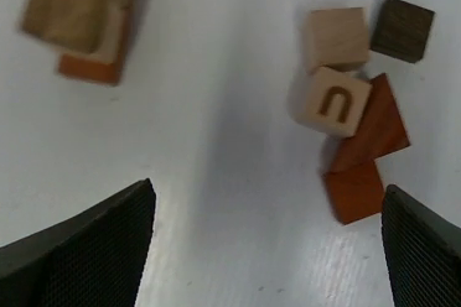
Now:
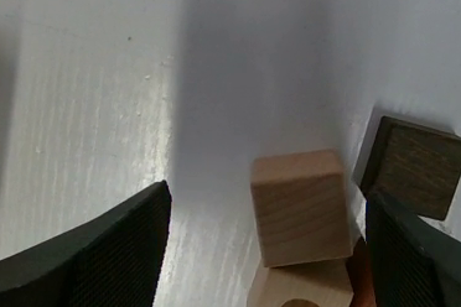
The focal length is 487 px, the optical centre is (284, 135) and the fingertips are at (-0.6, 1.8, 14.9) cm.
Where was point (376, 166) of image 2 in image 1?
[380, 23]
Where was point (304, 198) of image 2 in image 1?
[342, 20]
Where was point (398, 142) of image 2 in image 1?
[393, 7]
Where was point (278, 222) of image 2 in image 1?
[326, 35]
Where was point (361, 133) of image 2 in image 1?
[372, 5]
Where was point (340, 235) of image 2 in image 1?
[363, 45]
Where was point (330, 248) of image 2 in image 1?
[356, 53]
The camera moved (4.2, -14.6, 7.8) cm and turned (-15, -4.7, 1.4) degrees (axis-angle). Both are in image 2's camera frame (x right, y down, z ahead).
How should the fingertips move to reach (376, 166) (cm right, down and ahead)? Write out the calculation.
Same point in image 1: (380, 23)
Lens distortion: small
Corrected for the turn = (380, 23) rotated by (15, 4.7, -1.4) degrees = (430, -131)
Disparity in y = -131 − 166 = -297 px
Pixels from centre = -131 − 135 = -266 px
Depth = (focal length × move down − pixels from centre × move ahead) / disparity = (487 × (-14.6) − (-266) × 7.8) / (-297) = (-7110.2 − (-2074.8)) / (-297) = -5035.4 / (-297) = 17.0 cm
Right of the camera = (x − centre x) × depth / focal length = (376 − 284) × 17.0 / 487 = 3.2 cm
Down from the camera = (y − centre y) × depth / focal length = (166 − 135) × 17.0 / 487 = 1.1 cm
From the fingertips = (right, down, depth) − fingertips = (3.2, 1.1, 17.0) − (-0.6, 1.8, 14.9) = (3.8, -0.7, 2.1) cm
Between the fingers? no
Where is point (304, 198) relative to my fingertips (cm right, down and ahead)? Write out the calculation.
Same point in image 1: (342, 20)
Lens distortion: small
Corrected for the turn = (342, 20) rotated by (15, 4.7, -1.4) degrees = (387, -132)
Disparity in y = -132 − 198 = -330 px
Pixels from centre = -132 − 135 = -267 px
Depth = (focal length × move down − pixels from centre × move ahead) / disparity = (487 × (-14.6) − (-267) × 7.8) / (-330) = (-7110.2 − (-2082.6)) / (-330) = -5027.6 / (-330) = 15.2 cm
Right of the camera = (x − centre x) × depth / focal length = (304 − 284) × 15.2 / 487 = 0.6 cm
Down from the camera = (y − centre y) × depth / focal length = (198 − 135) × 15.2 / 487 = 2.0 cm
From the fingertips = (right, down, depth) − fingertips = (0.6, 2.0, 15.2) − (-0.6, 1.8, 14.9) = (1.2, 0.2, 0.3) cm
Between the fingers? yes
